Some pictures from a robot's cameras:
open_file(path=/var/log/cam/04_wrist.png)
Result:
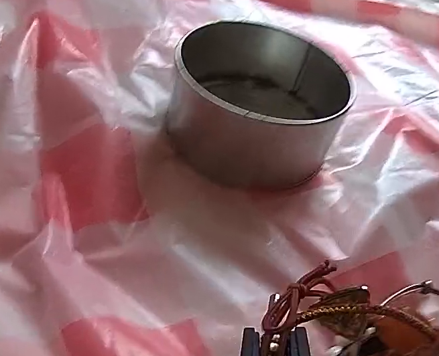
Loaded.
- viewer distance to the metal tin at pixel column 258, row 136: 191 mm
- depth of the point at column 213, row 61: 252 mm
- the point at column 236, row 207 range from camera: 207 mm
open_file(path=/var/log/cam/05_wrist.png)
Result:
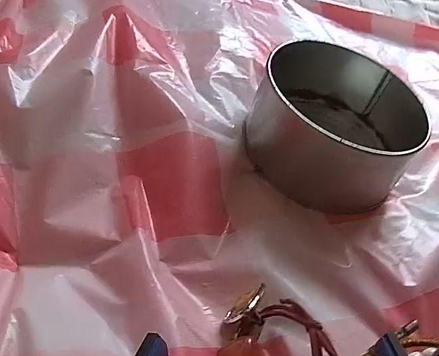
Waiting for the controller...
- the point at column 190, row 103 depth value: 228 mm
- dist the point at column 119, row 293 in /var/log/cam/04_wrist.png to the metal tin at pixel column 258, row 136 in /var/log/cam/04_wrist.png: 93 mm
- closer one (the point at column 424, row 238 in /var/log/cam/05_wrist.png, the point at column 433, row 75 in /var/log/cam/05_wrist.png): The point at column 424, row 238 in /var/log/cam/05_wrist.png
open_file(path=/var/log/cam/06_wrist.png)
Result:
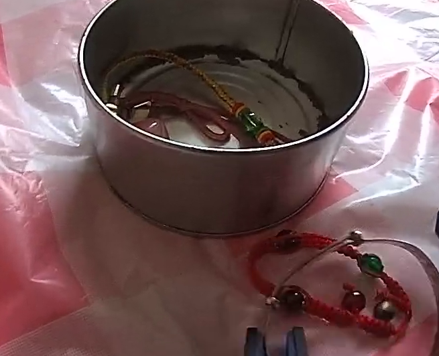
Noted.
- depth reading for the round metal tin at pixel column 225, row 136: 165 mm
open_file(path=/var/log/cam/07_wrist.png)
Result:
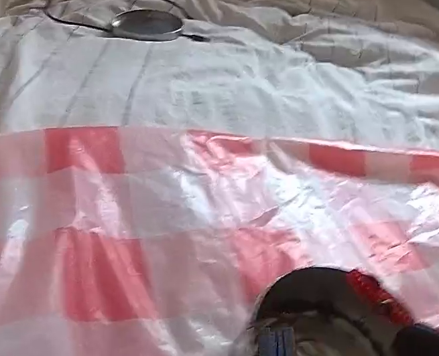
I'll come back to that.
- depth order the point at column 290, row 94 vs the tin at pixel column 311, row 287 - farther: The point at column 290, row 94
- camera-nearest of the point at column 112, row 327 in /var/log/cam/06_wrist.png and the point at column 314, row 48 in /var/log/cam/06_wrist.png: The point at column 112, row 327 in /var/log/cam/06_wrist.png
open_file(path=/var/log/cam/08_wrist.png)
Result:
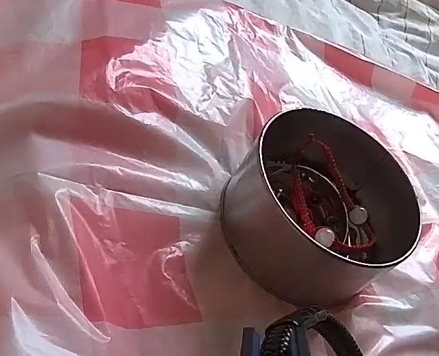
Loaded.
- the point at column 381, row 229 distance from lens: 234 mm
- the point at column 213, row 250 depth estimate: 194 mm
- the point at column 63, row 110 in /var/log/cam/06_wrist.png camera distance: 163 mm
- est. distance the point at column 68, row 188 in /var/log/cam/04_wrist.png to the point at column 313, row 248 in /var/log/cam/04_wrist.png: 121 mm
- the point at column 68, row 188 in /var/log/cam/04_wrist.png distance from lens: 189 mm
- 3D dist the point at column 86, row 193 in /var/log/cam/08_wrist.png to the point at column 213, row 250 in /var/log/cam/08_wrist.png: 65 mm
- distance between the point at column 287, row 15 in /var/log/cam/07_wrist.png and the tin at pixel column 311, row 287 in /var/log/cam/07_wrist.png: 603 mm
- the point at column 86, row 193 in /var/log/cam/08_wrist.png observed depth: 176 mm
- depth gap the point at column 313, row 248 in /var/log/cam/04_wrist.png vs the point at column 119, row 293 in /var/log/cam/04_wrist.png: 37 mm
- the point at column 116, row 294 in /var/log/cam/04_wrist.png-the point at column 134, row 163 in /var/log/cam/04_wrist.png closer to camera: The point at column 116, row 294 in /var/log/cam/04_wrist.png
